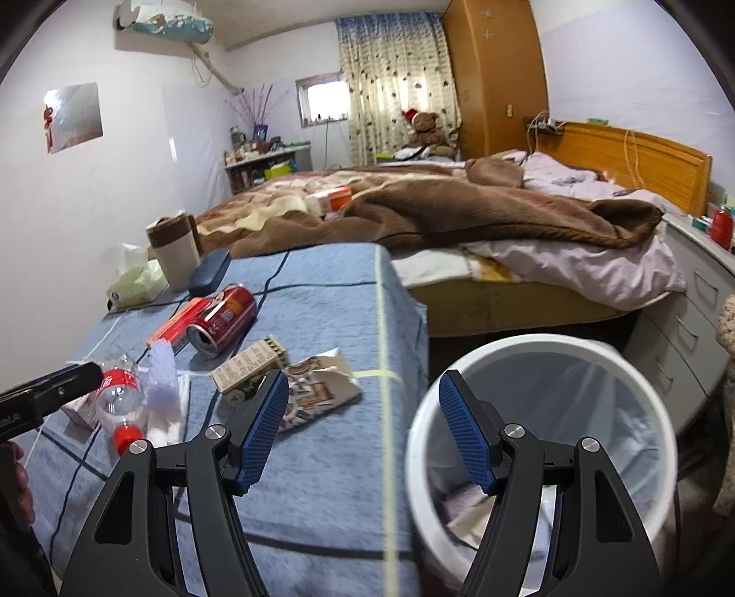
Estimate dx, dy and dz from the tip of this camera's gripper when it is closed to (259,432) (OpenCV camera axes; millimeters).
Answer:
(-33, 4, -49)

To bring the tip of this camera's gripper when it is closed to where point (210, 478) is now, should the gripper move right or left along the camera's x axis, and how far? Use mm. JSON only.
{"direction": "left", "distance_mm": 39}

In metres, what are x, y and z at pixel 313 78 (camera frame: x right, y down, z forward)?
(-0.441, -2.145, 2.026)

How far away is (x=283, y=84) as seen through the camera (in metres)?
2.04

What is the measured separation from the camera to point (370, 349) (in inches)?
10.56

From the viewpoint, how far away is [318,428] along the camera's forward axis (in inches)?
7.90

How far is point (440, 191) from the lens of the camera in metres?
0.63

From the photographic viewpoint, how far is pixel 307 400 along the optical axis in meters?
0.20

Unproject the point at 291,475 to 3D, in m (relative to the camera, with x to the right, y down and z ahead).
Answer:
(-0.048, 0.119, 0.169)

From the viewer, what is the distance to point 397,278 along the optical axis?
1.635ft

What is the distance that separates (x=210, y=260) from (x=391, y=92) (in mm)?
2475

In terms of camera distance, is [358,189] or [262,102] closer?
[358,189]

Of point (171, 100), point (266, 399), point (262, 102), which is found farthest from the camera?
point (262, 102)

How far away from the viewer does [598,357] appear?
19.8cm

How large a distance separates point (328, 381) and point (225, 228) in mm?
806

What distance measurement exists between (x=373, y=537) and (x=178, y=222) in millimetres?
505

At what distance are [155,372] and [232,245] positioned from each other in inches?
23.56

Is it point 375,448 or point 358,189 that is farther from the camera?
point 358,189

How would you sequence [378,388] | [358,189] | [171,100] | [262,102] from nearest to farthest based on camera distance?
[378,388]
[358,189]
[171,100]
[262,102]

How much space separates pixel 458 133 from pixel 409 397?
8.628ft

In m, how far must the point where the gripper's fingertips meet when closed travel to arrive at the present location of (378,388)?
0.10

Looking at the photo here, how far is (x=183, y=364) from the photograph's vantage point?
27.7 cm

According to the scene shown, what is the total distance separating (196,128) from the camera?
1.67 meters

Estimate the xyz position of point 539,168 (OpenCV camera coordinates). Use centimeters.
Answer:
(95.9, -72.9, 115.7)

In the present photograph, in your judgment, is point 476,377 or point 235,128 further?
point 235,128

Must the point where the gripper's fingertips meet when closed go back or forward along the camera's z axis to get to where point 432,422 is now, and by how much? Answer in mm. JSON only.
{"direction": "forward", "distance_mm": 58}

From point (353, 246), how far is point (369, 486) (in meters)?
0.39
